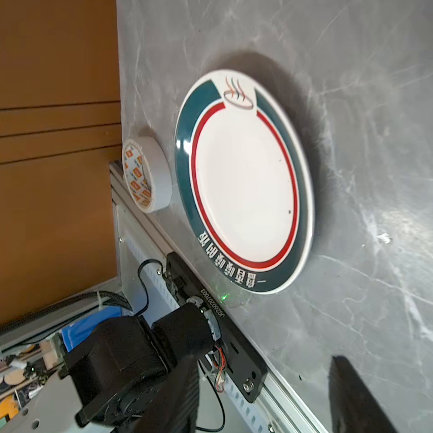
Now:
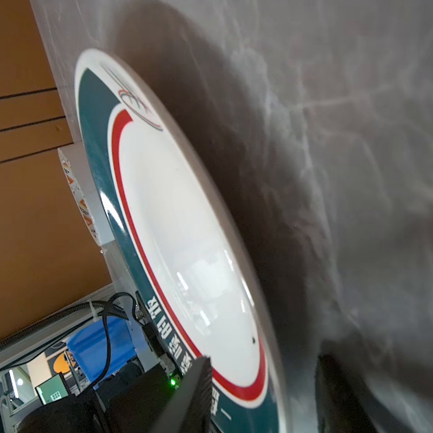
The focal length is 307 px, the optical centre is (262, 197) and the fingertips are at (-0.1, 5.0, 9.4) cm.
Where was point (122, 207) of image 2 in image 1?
[191, 171]
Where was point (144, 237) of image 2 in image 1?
[205, 187]
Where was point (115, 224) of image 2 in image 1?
[183, 180]
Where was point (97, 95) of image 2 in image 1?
[206, 95]
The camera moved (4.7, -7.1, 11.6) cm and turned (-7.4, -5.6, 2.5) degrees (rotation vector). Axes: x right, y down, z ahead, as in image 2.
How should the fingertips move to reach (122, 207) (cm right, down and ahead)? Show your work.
Same point in image 1: (191, 171)
Lens distortion: small
With the camera's turn undone = (191, 171) rotated by (7.4, 5.6, -2.5) degrees = (219, 134)
Parallax in x = 219 - 122 = 97 px
Pixels from centre = 219 - 262 = -43 px
Depth = (focal length · move right - pixels from centre · move ahead) / parallax = (307 · 4.7 - (-43) · 11.6) / 97 = (1442.9 - (-498.8)) / 97 = 1941.7 / 97 = 20.0 cm
Right of the camera = (x - centre x) · depth / focal length = (122 - 262) · 20.0 / 307 = -9.1 cm
Down from the camera = (y - centre y) · depth / focal length = (207 - 197) · 20.0 / 307 = 0.7 cm
From the fingertips = (right, down, depth) - fingertips = (-9.1, 0.7, 20.0) - (-0.1, 5.0, 9.4) = (-9.0, -4.3, 10.6) cm
Is that point where the fingertips would close? no
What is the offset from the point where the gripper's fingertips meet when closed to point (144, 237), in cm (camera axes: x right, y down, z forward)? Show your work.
Same point in image 1: (205, 187)
Lens distortion: small
With the camera's turn undone = (205, 187) rotated by (7.4, 5.6, -2.5) degrees = (234, 149)
Parallax in x = 234 - 144 = 90 px
Pixels from centre = 234 - 262 = -28 px
Depth = (focal length · move right - pixels from centre · move ahead) / parallax = (307 · 4.7 - (-28) · 11.6) / 90 = (1442.9 - (-324.8)) / 90 = 1767.7 / 90 = 19.6 cm
Right of the camera ≈ -7.6 cm
Down from the camera ≈ 2.4 cm
From the fingertips = (right, down, depth) - fingertips = (-7.6, 2.4, 19.6) - (-0.1, 5.0, 9.4) = (-7.5, -2.6, 10.2) cm
Is that point where the fingertips would close? no
